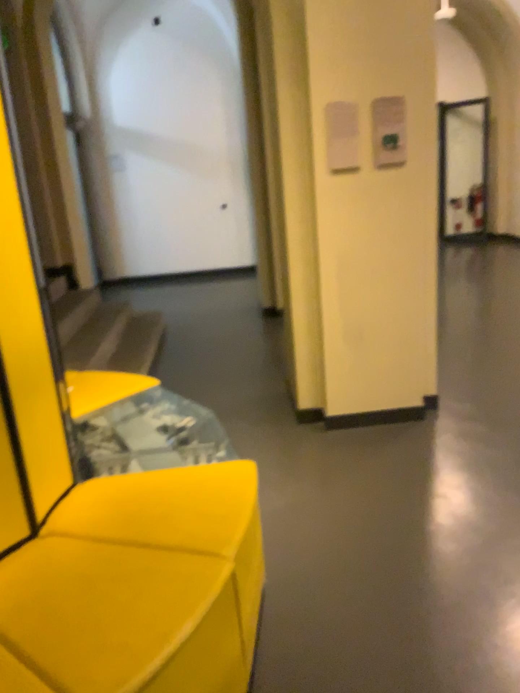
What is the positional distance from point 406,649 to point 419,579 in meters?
0.31

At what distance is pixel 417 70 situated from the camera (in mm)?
2781

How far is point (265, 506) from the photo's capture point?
2.56 m

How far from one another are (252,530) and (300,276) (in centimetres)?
187

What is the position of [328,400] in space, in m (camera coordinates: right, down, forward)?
(0.39, 0.35, 3.31)

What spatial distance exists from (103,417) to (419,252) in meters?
1.78

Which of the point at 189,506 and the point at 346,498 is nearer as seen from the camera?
the point at 189,506

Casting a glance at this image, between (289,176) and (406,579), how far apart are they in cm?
205

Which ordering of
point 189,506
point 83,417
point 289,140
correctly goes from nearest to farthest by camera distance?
1. point 189,506
2. point 83,417
3. point 289,140

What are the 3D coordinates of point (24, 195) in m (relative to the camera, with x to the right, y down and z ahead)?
(-0.67, -0.41, 1.67)

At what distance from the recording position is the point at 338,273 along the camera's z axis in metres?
3.06

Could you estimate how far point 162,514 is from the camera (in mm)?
1656

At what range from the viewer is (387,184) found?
2.92 metres

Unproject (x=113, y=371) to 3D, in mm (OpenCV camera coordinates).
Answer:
(-992, 219, 4000)

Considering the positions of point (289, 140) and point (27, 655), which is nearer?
point (27, 655)

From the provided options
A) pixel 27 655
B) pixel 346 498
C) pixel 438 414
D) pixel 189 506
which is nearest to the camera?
pixel 27 655

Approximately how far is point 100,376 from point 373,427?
1.48 m

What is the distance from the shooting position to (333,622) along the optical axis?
1.88 meters

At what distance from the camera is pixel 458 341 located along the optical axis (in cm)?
445

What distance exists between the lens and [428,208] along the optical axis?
2977 mm

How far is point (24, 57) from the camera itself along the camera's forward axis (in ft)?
5.83

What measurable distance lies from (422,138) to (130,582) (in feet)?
7.97

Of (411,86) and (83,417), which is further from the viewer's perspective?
(411,86)
